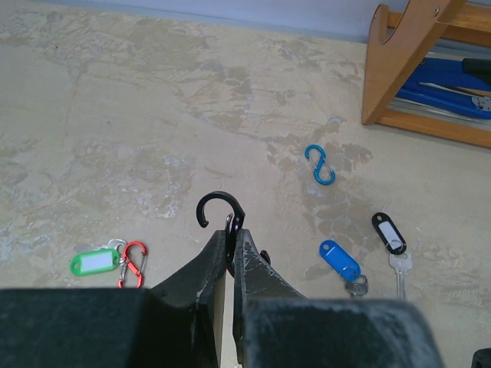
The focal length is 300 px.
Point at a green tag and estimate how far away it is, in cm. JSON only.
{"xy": [100, 261], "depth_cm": 29.5}
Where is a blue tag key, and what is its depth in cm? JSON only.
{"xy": [348, 268], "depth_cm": 30.1}
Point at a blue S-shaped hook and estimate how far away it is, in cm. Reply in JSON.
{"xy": [323, 161], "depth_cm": 34.9}
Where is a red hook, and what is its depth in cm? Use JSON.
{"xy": [126, 264], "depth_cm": 29.4}
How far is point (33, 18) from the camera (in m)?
0.420
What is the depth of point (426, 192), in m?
0.343
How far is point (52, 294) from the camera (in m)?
0.032
